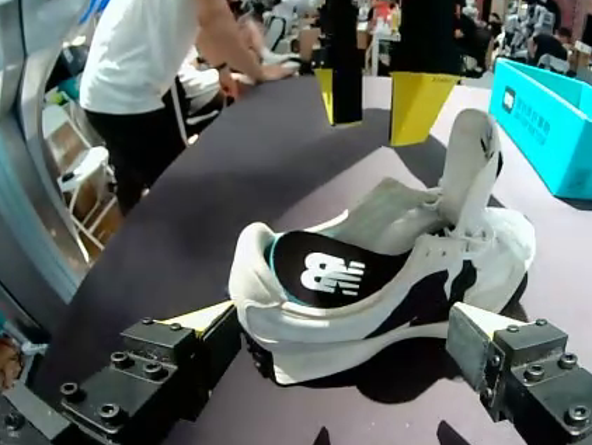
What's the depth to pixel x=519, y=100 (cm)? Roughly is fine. 42 centimeters.
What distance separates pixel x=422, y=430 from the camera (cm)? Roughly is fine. 17 centimeters.
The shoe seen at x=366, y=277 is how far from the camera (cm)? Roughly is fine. 20 centimeters.
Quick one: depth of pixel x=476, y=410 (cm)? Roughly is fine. 16 centimeters.
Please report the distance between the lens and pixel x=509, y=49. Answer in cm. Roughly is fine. 327 centimeters.
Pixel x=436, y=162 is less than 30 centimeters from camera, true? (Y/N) N.
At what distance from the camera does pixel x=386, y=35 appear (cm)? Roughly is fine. 205 centimeters.
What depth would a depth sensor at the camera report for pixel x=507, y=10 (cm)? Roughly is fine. 317 centimeters.
